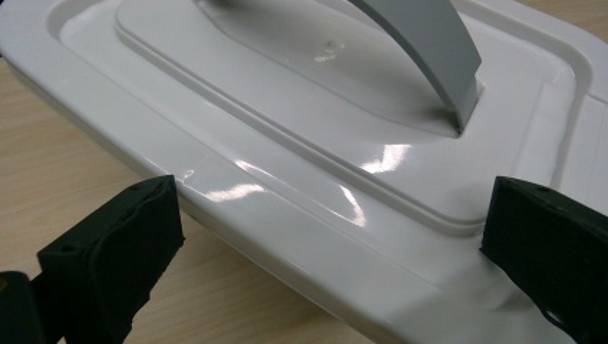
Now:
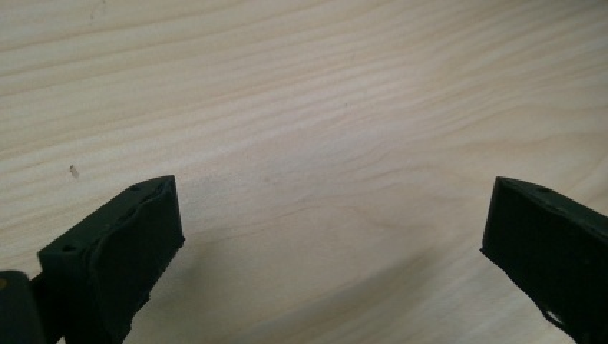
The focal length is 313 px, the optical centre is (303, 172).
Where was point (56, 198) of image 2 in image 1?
out of view
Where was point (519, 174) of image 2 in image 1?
out of view
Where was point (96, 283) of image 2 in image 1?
on the gripper
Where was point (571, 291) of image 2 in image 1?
on the gripper
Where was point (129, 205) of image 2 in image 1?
on the gripper
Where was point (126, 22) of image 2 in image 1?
hidden
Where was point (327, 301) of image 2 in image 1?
out of view
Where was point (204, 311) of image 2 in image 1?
out of view
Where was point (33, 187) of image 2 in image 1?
out of view
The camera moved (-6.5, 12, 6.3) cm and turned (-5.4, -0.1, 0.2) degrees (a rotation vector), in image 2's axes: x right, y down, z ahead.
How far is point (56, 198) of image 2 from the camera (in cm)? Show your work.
Match in image 1: out of view, so can't triangulate
Depth by eye ≈ 11.0 cm
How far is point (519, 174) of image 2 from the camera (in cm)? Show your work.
Match in image 1: out of view, so can't triangulate
Depth by eye ≈ 12.5 cm
